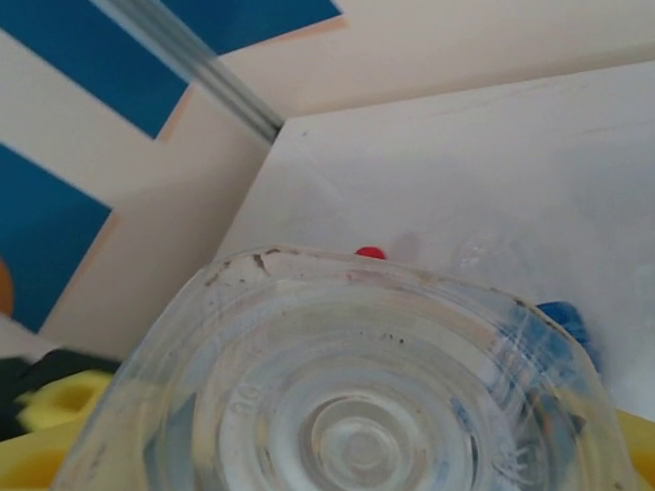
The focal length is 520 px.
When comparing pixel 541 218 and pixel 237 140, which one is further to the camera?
pixel 237 140

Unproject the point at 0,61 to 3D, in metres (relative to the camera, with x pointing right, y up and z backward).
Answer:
(-0.359, 0.202, -0.580)

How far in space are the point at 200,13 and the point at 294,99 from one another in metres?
0.16

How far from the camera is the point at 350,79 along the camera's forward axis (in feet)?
2.08

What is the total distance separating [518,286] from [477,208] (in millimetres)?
93

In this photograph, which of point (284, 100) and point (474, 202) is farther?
point (284, 100)

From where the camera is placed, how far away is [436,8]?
477mm

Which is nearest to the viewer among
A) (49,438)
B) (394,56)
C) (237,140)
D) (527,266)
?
(49,438)

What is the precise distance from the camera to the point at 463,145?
511mm

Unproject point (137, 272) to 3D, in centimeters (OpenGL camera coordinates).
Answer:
(-24.9, -3.5, -69.9)

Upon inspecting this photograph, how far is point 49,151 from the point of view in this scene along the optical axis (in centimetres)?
61.9

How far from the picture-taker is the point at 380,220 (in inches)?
21.07

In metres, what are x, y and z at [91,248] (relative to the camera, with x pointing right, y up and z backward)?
(-0.292, -0.003, -0.658)

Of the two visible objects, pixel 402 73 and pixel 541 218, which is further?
pixel 402 73

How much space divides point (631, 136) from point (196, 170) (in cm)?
55.4

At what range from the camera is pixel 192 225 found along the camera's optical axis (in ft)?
2.46

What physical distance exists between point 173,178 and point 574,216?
0.53 m

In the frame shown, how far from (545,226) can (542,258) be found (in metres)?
0.03

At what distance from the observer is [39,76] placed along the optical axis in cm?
60.6

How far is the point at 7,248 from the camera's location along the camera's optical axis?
23.45 inches

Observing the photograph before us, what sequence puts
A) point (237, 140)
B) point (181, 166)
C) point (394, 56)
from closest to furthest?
point (394, 56)
point (181, 166)
point (237, 140)

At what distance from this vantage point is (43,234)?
620 millimetres

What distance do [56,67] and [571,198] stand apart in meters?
0.58
